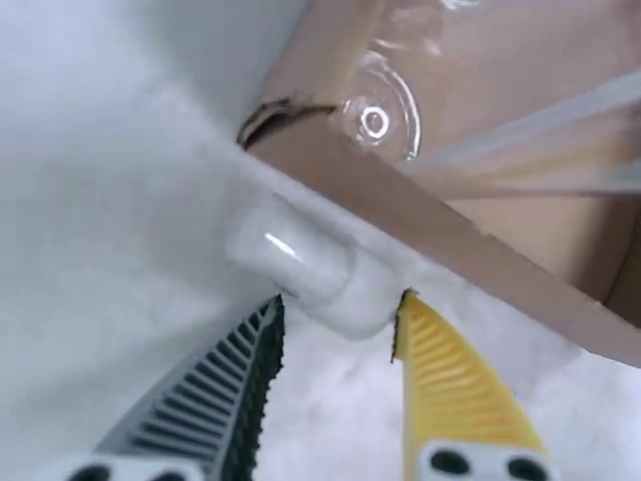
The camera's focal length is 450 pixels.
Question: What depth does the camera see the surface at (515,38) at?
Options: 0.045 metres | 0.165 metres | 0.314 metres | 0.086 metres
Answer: 0.165 metres

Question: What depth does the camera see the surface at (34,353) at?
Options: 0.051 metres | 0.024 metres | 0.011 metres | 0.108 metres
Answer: 0.108 metres

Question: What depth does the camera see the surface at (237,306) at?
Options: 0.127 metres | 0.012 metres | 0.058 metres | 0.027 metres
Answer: 0.127 metres

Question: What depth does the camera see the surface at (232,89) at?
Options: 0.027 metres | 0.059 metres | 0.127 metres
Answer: 0.127 metres

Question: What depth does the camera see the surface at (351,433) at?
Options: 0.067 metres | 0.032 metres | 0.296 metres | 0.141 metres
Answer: 0.141 metres

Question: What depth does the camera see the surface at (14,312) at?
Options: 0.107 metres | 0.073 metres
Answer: 0.107 metres

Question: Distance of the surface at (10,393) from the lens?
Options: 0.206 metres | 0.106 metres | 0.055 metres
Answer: 0.106 metres

